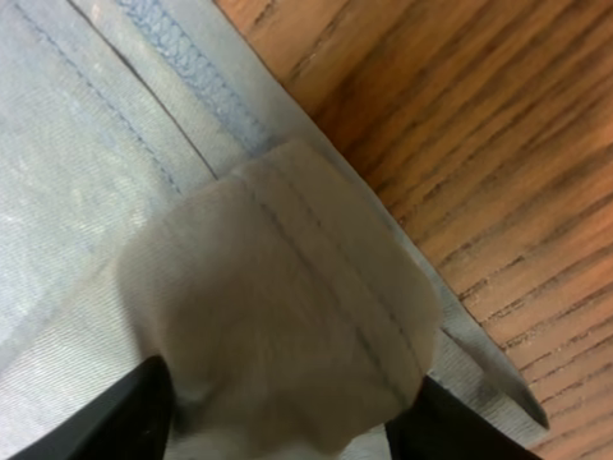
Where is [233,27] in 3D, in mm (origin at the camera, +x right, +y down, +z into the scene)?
(-15, -41, 83)

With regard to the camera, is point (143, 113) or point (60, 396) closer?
point (143, 113)

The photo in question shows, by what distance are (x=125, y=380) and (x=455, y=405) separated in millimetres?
60

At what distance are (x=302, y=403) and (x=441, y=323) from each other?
0.125 ft

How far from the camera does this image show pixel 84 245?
3.98 inches

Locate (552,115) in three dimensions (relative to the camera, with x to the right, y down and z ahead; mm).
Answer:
(49, -23, 85)

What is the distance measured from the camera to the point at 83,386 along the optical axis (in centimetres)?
11.6

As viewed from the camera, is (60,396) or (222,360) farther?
(60,396)

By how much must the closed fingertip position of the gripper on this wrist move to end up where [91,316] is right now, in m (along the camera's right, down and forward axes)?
(-0.051, -0.011, 0.013)

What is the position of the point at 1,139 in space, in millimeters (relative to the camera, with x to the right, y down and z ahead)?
(-73, -22, 94)

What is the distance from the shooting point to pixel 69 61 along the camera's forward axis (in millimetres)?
87

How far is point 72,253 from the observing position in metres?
0.102

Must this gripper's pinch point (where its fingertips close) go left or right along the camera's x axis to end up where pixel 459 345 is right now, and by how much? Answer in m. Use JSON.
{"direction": "right", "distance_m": 0.044}

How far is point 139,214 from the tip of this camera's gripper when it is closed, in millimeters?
51

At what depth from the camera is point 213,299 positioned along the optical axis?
91 millimetres

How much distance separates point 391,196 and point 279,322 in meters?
0.037

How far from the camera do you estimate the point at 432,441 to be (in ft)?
0.228

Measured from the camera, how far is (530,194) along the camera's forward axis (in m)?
0.091

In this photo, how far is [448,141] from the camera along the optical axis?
88 millimetres

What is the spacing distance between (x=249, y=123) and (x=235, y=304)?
0.040 m

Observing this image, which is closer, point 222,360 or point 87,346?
point 222,360

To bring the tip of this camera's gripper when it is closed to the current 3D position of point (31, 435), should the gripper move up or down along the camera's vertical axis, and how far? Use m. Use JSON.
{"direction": "down", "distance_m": 0.030}

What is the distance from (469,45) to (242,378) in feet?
0.269

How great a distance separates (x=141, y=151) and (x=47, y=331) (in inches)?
2.39

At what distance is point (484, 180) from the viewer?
9.0cm
